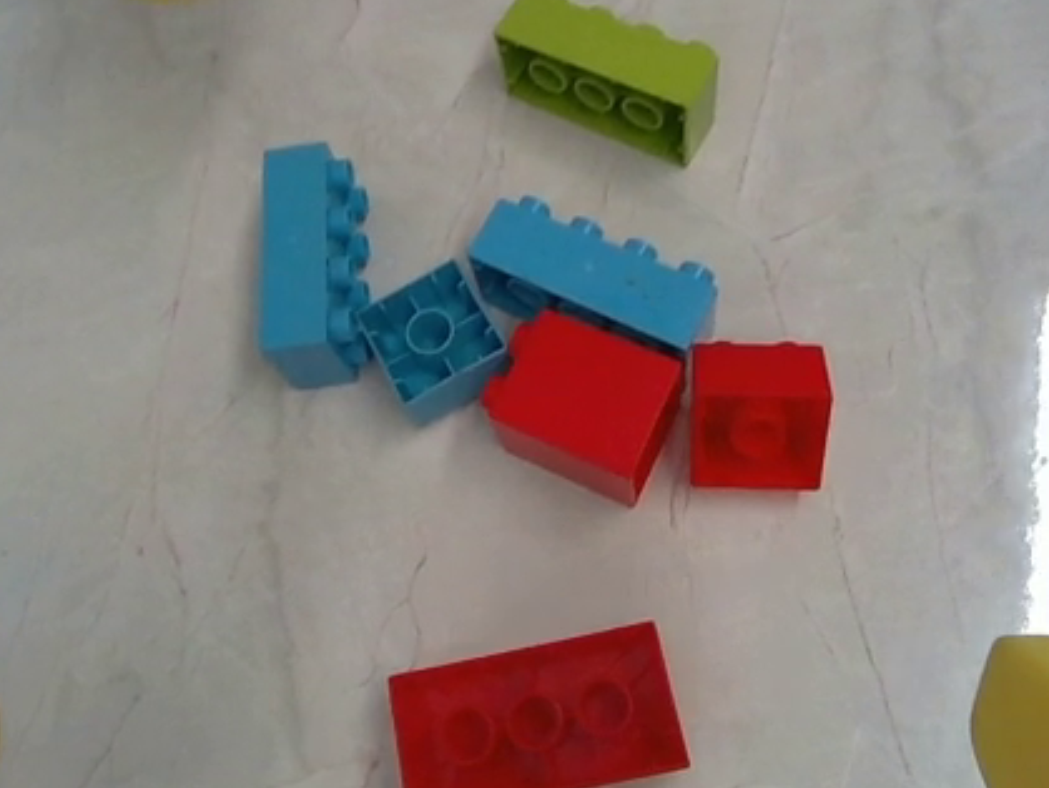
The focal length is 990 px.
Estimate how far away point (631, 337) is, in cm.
25.0
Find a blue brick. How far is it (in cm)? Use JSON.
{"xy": [435, 342], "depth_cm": 27.4}
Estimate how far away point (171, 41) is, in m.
0.352
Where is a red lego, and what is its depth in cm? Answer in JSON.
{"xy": [570, 716], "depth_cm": 22.0}
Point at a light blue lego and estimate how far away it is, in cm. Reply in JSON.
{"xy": [535, 264], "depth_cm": 25.6}
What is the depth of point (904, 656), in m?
0.233
